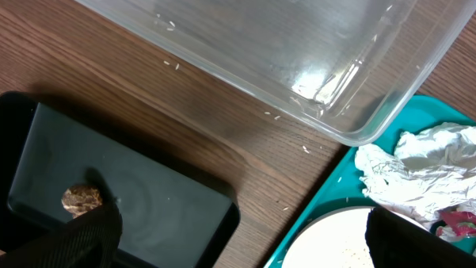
<question>what's the side-to-side gap from the fingers to the teal tray @ x=426, y=112
[1] 18.9 centimetres to the right [2] 18.9 centimetres to the left</question>
<answer>[1]</answer>
<question>How far is the teal tray @ x=426, y=112 from where the picture was taken?
[1] 61.9 centimetres [2] 26.4 centimetres [3] 40.5 centimetres</question>
<answer>[2]</answer>
